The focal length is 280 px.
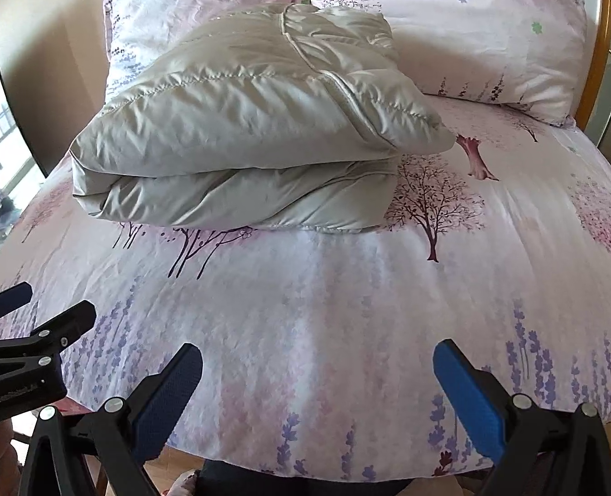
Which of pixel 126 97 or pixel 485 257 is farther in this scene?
pixel 485 257

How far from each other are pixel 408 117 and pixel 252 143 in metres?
0.090

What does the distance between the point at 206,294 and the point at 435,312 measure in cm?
15.6

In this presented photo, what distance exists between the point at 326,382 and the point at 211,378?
0.069 meters

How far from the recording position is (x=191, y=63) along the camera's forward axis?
139mm

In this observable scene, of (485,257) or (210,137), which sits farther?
(485,257)

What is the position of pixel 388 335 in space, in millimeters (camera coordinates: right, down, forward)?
(50, 52, 157)

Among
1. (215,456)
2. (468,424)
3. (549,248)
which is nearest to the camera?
(468,424)

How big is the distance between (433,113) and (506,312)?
0.464 feet

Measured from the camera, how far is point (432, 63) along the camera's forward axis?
36.1 cm

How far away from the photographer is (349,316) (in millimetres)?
168

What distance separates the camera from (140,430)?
0.056 m

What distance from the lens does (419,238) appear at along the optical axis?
20.3 centimetres

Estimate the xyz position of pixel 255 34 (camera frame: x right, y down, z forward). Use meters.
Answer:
(-0.041, -0.166, 0.167)

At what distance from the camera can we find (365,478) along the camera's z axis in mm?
104

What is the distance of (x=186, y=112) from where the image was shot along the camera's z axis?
0.137 m

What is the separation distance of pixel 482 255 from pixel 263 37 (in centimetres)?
23.8

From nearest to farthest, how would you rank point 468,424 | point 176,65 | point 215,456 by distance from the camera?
point 468,424 → point 215,456 → point 176,65

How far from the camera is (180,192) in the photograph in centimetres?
18.0

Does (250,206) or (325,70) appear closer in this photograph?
(325,70)

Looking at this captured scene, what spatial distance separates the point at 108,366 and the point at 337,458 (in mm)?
170

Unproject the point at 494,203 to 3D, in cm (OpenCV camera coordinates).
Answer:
(18.3, -4.6, 22.4)

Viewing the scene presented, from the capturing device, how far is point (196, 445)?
0.397ft
